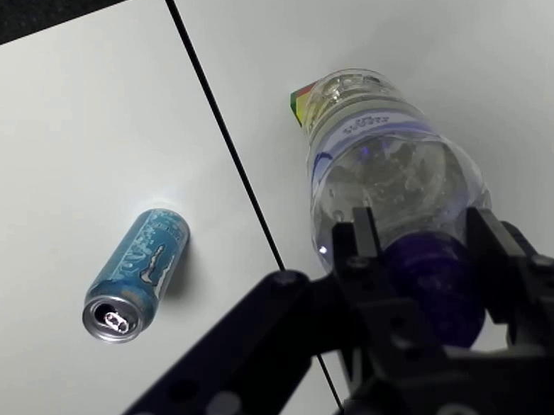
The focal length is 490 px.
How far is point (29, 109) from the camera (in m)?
0.527
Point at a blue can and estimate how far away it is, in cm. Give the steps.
Pixel: (141, 270)
Endpoints: (109, 259), (164, 292)
Apparent span = √((164 − 109)² + (292 − 259)²) = 64 px
Physical span ≈ 6.3 cm
Distance = focal length × physical span / apparent span = 490 × 6.3 / 64 = 48.2 cm
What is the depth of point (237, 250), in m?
0.611
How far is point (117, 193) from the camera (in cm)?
57.1
